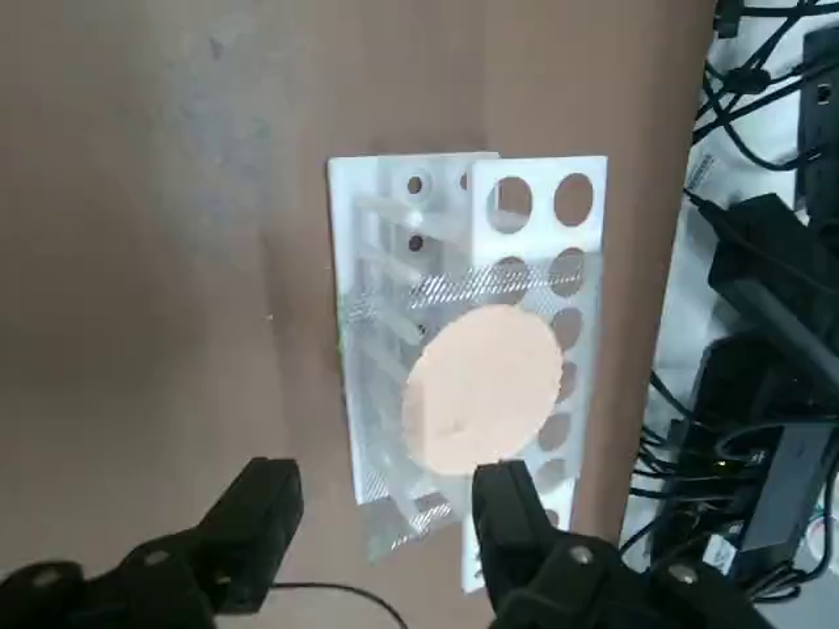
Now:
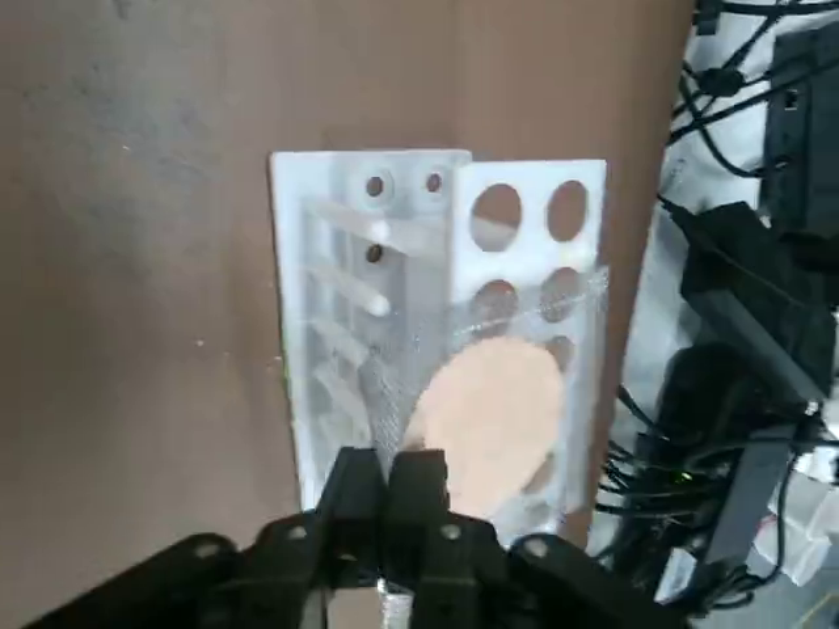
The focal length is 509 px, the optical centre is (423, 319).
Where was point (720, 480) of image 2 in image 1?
[757, 466]
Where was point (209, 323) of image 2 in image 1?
[277, 300]
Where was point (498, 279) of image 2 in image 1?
[512, 257]
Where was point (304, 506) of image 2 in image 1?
[354, 464]
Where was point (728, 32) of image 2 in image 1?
[750, 33]
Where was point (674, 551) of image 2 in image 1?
[712, 538]
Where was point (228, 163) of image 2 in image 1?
[294, 167]
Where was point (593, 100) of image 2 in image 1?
[614, 103]
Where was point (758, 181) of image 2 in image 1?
[792, 174]
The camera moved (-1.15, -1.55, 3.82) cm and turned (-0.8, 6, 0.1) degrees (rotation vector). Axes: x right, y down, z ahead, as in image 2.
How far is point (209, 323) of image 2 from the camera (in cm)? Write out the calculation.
Same point in image 1: (277, 300)
Lens distortion: small
Without the rotation = (277, 300) rotated by (0.8, -6, -0.1) degrees = (217, 292)
Shift in y = 292 - 323 = -31 px
Pixels from centre = 292 - 319 = -27 px
Depth = (focal length · move down - pixels from centre · move ahead) / shift = (509 · (-1.55) - (-27) · 3.82) / (-31) = (-788.95 - (-103.14)) / (-31) = -685.81 / (-31) = 22.1 cm
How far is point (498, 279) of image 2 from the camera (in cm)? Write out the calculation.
Same point in image 1: (512, 257)
Lens distortion: small
Without the rotation = (512, 257) rotated by (0.8, -6, -0.1) degrees = (458, 250)
Shift in x = 458 - 498 = -40 px
Pixels from centre = 458 - 423 = 35 px
Depth = (focal length · move right - pixels from centre · move ahead) / shift = (509 · (-1.15) - 35 · 3.82) / (-40) = (-585.35 - 133.7) / (-40) = -719.05 / (-40) = 18.0 cm
